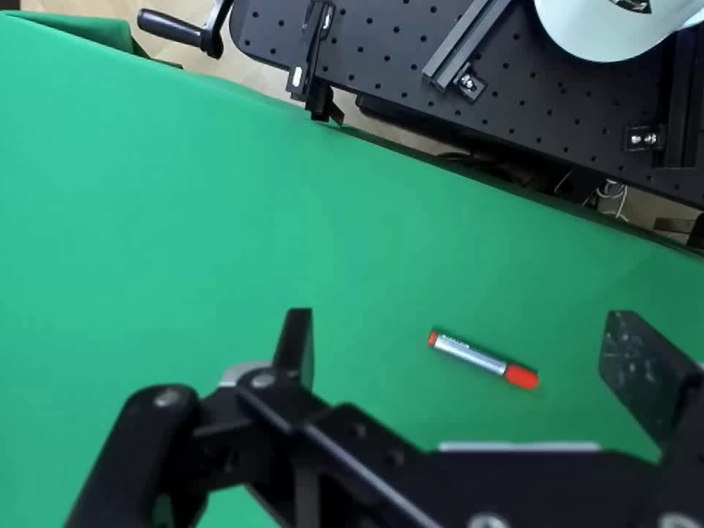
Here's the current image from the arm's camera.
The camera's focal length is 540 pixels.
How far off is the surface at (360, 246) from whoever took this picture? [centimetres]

around 61.0 cm

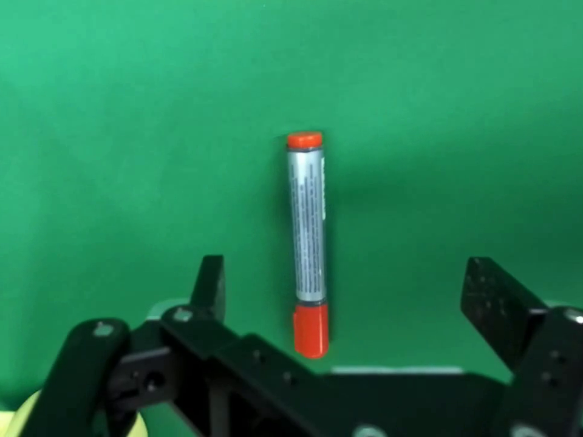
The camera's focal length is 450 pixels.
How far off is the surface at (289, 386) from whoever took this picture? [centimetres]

around 8.3 cm

